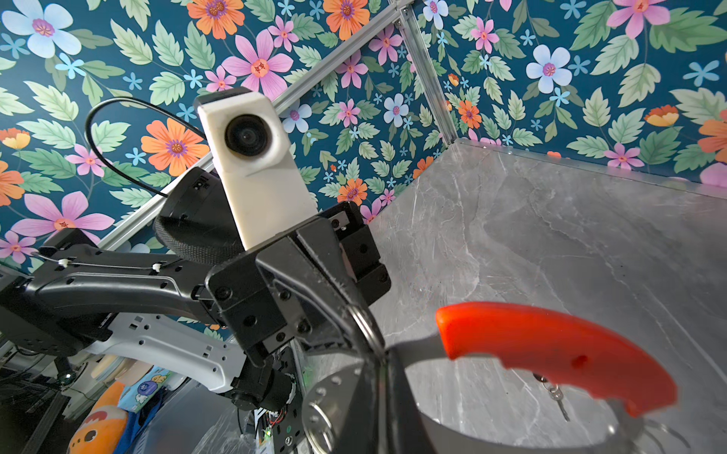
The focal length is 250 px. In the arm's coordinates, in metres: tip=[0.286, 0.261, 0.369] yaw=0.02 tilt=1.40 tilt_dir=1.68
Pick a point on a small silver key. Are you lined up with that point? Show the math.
Small silver key: pixel (556, 394)
Spot straight below the gripper: below the image
Offset right in the image ≈ 0.070 m
Offset up in the image ≈ 0.083 m
Image right, in the arm's axes = (cos(yaw), sin(yaw)) = (cos(0.02), sin(0.02)) = (1.000, 0.020)
Image up, in the arm's axes = (-sin(yaw), cos(yaw)) = (-0.020, 1.000)
Move = offset right × image right + offset up × image up = 0.070 × (1.000, 0.020) + 0.083 × (-0.020, 1.000) = (0.068, 0.084) m
New position = tip + move = (0.286, 0.261) + (0.068, 0.084) = (0.354, 0.345) m
Distance to move = √(0.068² + 0.084²) = 0.108 m
Lined up (within 0.02 m)? 0.108 ≥ 0.02, so no
